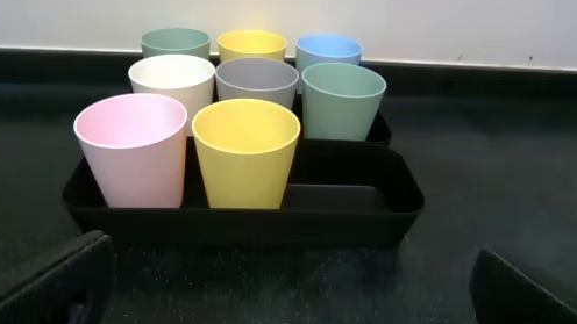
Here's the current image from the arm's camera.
<question>Depth of point x=549, y=106 from the viewer?
A. 0.532 m B. 1.977 m C. 0.276 m D. 1.026 m</question>
<answer>A</answer>
<question>How much distance lies between point x=80, y=8 and point x=549, y=106, point to point?
A. 0.632 m B. 0.307 m</question>
<answer>A</answer>
<question>Would you say point x=145, y=126 or point x=515, y=192 is farther from the camera?
A. point x=145, y=126 B. point x=515, y=192</question>
<answer>B</answer>
<question>Please tell me whether point x=258, y=218 or point x=317, y=9 is farther from the camera.
A. point x=317, y=9 B. point x=258, y=218</question>
<answer>A</answer>
<question>From the camera's point of view, is point x=80, y=8 more than 0.8 m away?
A. No B. Yes</question>
<answer>A</answer>
<question>Point x=521, y=318 is how far from the camera?
A. 0.113 m B. 0.278 m C. 0.072 m D. 0.177 m</question>
<answer>C</answer>
<question>I need the actual distance from point x=258, y=218 to point x=145, y=126, not the on-screen one.
A. 0.165 m B. 0.116 m</question>
<answer>B</answer>
